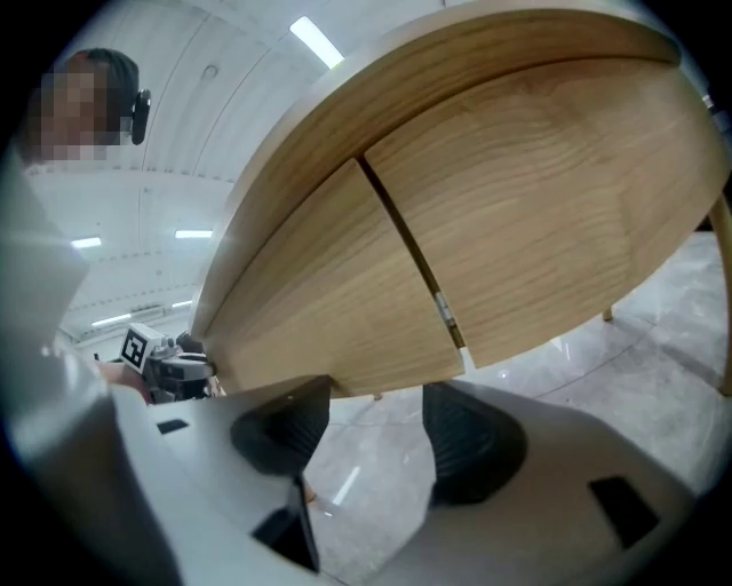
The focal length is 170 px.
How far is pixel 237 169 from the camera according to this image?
72.26 inches
